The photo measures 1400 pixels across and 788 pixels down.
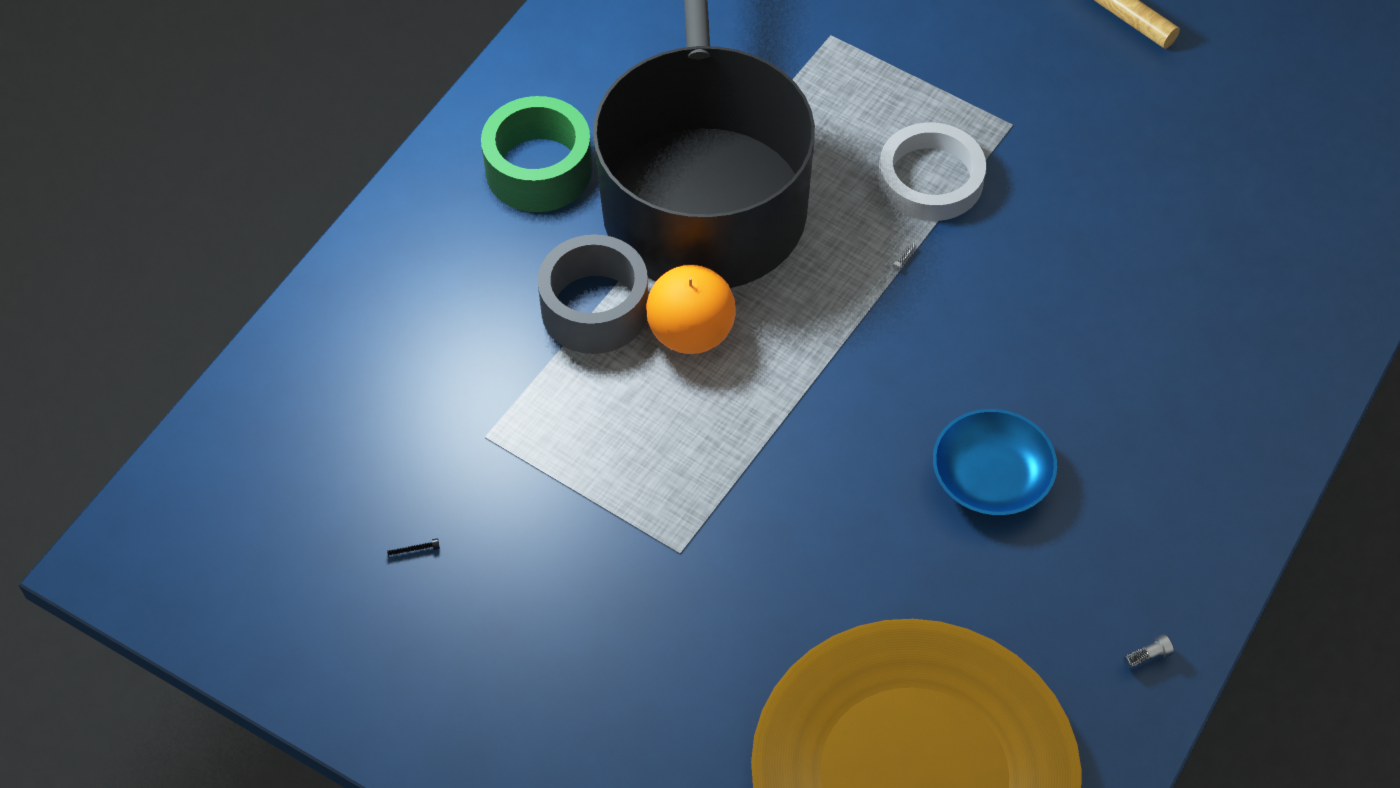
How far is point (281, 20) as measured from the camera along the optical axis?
2.998 m

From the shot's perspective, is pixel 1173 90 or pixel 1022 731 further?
pixel 1173 90

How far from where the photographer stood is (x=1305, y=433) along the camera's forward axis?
189.8 centimetres

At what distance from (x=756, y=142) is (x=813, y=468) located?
366 mm

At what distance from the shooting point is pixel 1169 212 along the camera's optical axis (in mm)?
2033

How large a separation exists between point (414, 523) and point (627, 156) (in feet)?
1.431

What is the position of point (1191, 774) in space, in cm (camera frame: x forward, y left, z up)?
(237.8, -54.3, -42.0)

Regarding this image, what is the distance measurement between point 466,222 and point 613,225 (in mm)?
151

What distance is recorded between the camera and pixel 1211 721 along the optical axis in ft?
7.913

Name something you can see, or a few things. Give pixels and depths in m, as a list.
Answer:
- pot [705, 158]: 2.065 m
- bolt [415, 547]: 1.834 m

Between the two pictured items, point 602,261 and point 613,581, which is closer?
point 613,581

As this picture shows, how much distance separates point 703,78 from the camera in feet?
6.652

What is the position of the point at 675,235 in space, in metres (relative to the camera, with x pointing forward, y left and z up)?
(1.917, 0.022, 0.141)

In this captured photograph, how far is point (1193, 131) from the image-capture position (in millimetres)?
2086

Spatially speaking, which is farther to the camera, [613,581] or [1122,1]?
[1122,1]

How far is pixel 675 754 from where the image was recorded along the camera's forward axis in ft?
5.697

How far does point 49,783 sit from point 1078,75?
1347 millimetres

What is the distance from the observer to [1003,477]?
6.138ft
